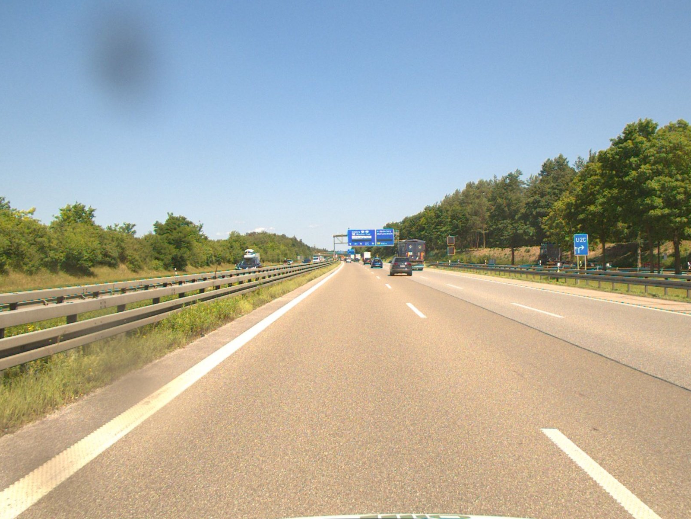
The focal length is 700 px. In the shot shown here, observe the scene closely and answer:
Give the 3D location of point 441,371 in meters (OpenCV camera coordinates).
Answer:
(1.30, 1.44, 9.37)

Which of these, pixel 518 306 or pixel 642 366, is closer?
pixel 642 366

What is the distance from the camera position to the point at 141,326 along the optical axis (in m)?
12.4

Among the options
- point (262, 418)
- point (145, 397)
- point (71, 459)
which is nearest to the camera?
point (71, 459)

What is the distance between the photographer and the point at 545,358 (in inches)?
416

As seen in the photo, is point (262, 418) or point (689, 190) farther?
point (689, 190)

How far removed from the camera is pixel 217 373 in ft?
30.1

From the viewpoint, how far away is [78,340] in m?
9.02

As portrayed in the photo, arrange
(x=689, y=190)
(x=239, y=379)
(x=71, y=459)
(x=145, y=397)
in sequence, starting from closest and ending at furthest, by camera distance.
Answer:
1. (x=71, y=459)
2. (x=145, y=397)
3. (x=239, y=379)
4. (x=689, y=190)

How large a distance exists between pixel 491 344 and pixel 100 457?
8.21 metres

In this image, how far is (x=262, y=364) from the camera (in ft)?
32.6

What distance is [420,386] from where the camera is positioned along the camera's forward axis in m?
8.31

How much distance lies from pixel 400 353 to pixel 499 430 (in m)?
5.02

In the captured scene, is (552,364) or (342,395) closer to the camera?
(342,395)

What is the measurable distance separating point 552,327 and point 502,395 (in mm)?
8095

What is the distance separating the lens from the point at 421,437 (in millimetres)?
5923

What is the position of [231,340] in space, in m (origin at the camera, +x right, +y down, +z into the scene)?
(-2.06, 1.39, 12.77)

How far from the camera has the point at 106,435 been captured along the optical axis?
6016 mm

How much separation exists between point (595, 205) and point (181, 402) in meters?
55.8

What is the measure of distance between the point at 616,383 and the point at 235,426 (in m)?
4.75

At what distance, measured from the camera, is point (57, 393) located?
23.8 feet

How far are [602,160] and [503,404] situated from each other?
1900 inches

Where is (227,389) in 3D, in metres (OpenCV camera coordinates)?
(-1.34, 1.42, 8.08)
